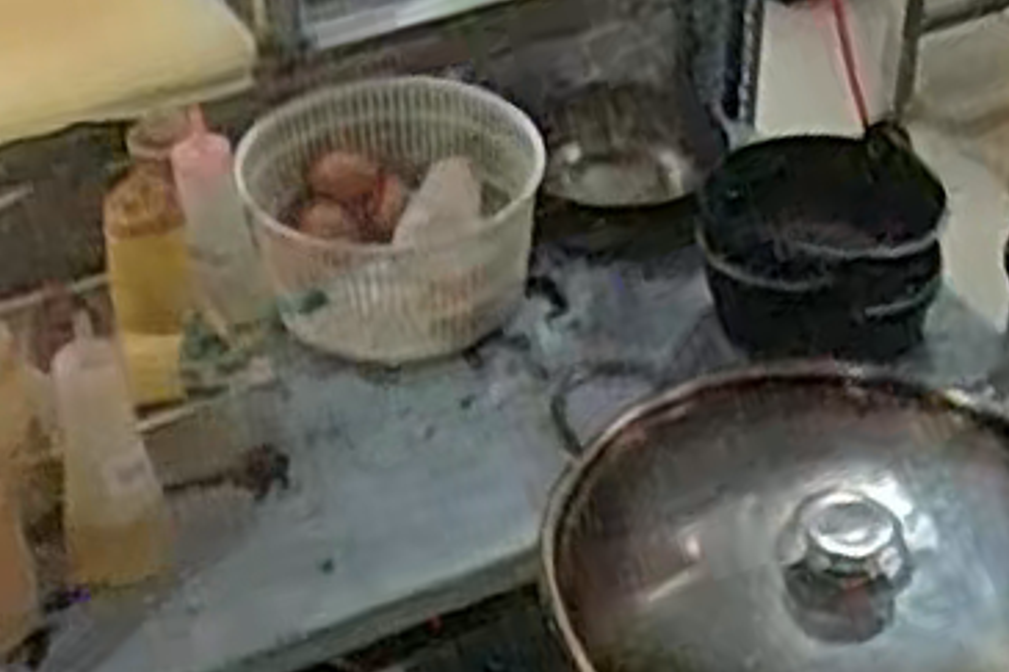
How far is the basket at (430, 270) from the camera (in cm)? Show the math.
Edges: (234, 177), (545, 177)
Real span ≈ 23.7 cm
Span in pixels = 545 - 234 = 311 px
Focal length ≈ 1800 px
Distance = focal length × real span / span in pixels = 1800 × 23.7 / 311 = 137.2 cm
